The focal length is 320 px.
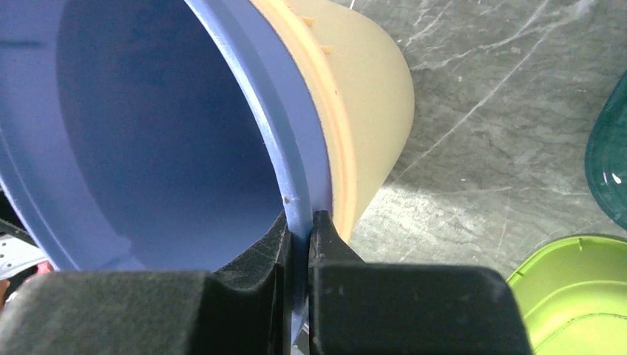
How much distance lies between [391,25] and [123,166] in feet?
1.048

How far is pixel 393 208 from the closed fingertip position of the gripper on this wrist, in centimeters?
27.3

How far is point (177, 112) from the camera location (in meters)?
0.273

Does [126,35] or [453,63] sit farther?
[453,63]

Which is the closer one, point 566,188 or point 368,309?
point 368,309

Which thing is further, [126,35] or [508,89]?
[508,89]

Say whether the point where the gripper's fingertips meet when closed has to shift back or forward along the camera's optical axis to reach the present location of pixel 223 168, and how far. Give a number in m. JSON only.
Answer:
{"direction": "forward", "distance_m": 0.145}

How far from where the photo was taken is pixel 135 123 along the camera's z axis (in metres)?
0.262

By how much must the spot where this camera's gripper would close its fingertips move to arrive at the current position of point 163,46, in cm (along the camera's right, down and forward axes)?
(-11.0, -11.4, 8.6)

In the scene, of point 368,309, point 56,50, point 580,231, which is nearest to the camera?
point 368,309

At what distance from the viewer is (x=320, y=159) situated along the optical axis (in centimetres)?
12.6

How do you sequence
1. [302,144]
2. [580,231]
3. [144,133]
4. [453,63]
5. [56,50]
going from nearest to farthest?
1. [302,144]
2. [56,50]
3. [144,133]
4. [580,231]
5. [453,63]

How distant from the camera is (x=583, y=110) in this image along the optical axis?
0.284 metres

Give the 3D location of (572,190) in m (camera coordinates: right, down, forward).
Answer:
(0.236, 0.013, 0.296)

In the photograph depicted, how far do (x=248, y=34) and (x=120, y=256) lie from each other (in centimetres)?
22.6

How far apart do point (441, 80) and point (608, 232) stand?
0.210 m

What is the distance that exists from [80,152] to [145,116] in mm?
54

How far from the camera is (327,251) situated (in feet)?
0.300

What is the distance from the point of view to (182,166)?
285 mm

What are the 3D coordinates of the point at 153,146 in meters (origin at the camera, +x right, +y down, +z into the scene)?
(-0.142, -0.025, 0.273)

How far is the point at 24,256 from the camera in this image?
0.504 m

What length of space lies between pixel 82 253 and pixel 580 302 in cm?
37.8

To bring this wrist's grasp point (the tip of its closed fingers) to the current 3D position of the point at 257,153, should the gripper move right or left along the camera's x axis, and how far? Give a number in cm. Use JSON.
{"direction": "left", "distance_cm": 5.2}

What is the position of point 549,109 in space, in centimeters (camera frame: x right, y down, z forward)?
(21.7, -6.3, 29.8)

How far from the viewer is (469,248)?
35.6 centimetres

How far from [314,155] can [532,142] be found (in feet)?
0.928

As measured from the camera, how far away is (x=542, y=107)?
0.302 meters
